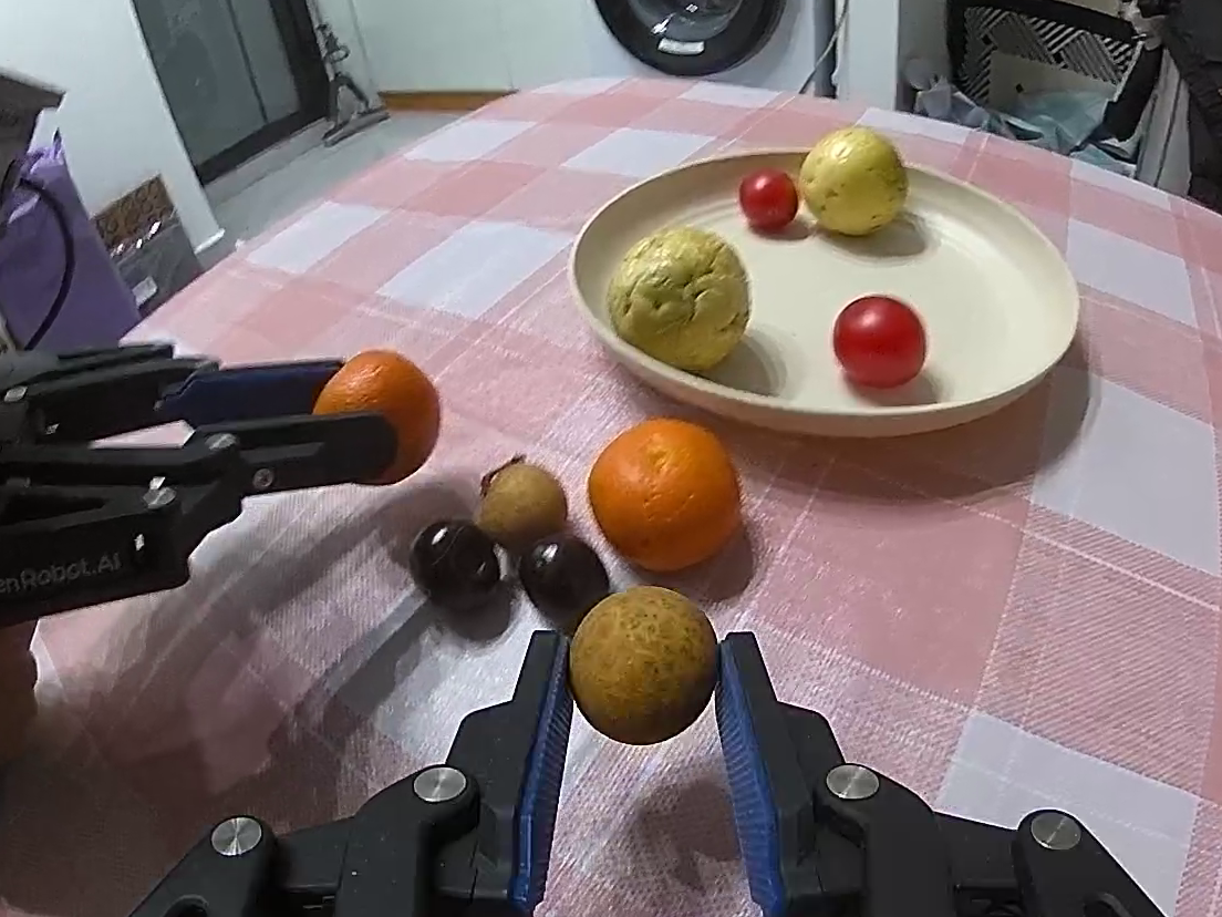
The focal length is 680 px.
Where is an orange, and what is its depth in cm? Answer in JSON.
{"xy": [661, 481], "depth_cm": 16.4}
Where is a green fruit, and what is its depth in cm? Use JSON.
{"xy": [679, 291], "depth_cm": 19.2}
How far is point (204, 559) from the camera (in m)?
0.20
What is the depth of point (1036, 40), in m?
1.16
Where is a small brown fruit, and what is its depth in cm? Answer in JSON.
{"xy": [519, 496], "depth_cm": 17.5}
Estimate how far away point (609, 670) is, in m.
0.11
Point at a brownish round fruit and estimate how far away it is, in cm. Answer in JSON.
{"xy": [642, 651], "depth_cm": 10.8}
